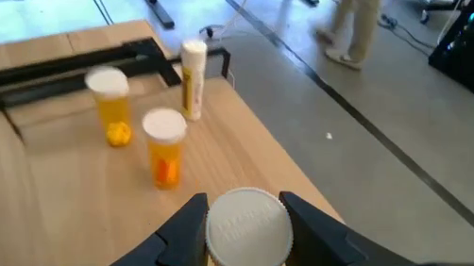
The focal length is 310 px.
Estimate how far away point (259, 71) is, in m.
2.012
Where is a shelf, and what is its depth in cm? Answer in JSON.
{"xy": [51, 209], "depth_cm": 21.2}
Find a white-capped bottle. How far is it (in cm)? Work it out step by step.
Position in the image: (248, 237)
Edge pixels: (207, 242), (291, 225)
Span in pixels = √((291 - 207)² + (242 - 225)²) = 86 px
Actual span ≈ 2.5 cm
Distance from the camera = focal length × actual span / span in pixels = 310 × 2.5 / 86 = 9.0 cm
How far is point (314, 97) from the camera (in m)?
1.900
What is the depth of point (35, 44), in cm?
56.5
